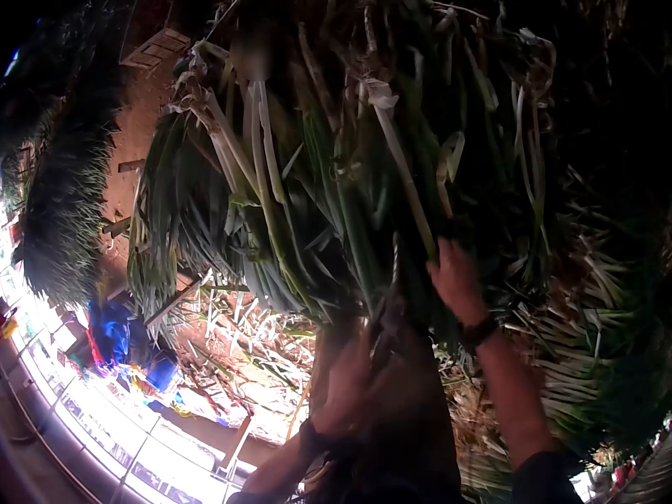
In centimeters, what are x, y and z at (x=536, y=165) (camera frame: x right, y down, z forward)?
(55.0, -24.5, 52.7)

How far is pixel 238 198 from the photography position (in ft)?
1.858

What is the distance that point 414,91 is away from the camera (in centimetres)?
44.8

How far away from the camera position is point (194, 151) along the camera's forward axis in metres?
0.549

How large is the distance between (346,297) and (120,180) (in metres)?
1.629

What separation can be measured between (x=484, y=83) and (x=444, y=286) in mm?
529

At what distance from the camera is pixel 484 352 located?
0.334 meters

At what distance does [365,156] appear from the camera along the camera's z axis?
0.462 metres

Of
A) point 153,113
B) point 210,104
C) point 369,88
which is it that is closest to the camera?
point 369,88

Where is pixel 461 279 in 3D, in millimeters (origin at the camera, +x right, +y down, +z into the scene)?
(219, 48, 414)

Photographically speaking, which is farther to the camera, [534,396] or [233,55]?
[233,55]

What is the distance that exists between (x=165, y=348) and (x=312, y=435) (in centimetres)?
186.0

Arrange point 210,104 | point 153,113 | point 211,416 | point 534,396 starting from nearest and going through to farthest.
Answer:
point 534,396 < point 210,104 < point 153,113 < point 211,416

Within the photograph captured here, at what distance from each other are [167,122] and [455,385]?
1.675 metres

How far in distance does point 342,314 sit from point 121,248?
5.598ft

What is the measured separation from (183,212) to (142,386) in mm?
1963

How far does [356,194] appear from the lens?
0.481 m

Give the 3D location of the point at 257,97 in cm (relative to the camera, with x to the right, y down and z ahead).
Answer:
(-17.3, -32.7, 46.1)

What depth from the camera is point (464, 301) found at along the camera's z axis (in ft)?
1.324

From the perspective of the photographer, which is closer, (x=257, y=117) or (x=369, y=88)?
(x=369, y=88)

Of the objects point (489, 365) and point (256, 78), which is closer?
point (489, 365)

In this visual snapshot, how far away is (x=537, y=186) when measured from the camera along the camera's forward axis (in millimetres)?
540

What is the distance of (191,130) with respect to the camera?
515mm
